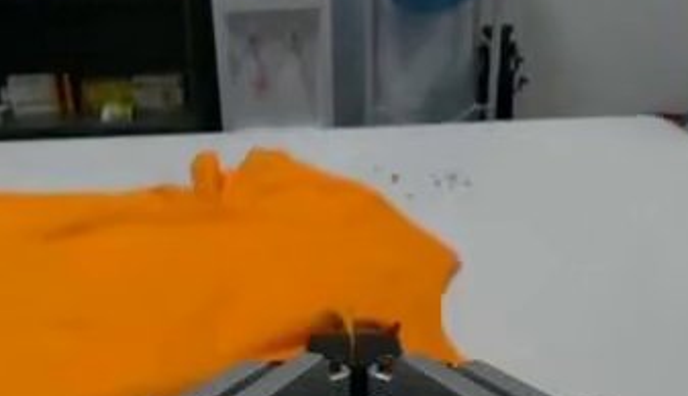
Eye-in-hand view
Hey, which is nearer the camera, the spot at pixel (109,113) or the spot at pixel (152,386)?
spot at pixel (152,386)
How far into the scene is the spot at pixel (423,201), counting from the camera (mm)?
610
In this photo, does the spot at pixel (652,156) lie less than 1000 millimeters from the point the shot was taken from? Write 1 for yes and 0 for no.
1
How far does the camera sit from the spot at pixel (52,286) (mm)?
483
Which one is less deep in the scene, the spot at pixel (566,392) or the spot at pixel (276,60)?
spot at pixel (566,392)
